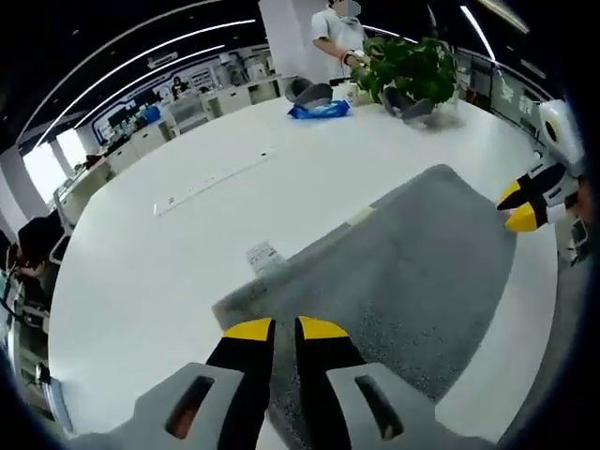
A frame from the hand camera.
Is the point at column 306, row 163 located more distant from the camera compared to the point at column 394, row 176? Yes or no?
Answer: Yes.
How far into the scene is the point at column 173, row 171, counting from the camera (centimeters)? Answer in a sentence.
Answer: The camera depth at the point at column 173, row 171 is 42.7 cm.
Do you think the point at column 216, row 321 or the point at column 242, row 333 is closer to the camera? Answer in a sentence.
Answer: Looking at the point at column 216, row 321 and the point at column 242, row 333, the camera sits closer to the point at column 242, row 333.
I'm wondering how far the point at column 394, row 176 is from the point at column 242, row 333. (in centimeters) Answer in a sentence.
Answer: The point at column 242, row 333 and the point at column 394, row 176 sit about 28.9 cm from each other.
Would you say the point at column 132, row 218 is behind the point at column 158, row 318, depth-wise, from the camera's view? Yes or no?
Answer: Yes.
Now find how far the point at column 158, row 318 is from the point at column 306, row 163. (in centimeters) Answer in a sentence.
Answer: In the real scene, the point at column 306, row 163 and the point at column 158, row 318 are separated by 31.4 cm, point to point.
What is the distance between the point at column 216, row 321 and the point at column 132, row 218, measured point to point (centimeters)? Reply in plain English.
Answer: Straight-line distance, the point at column 216, row 321 to the point at column 132, row 218: 32.3 cm.
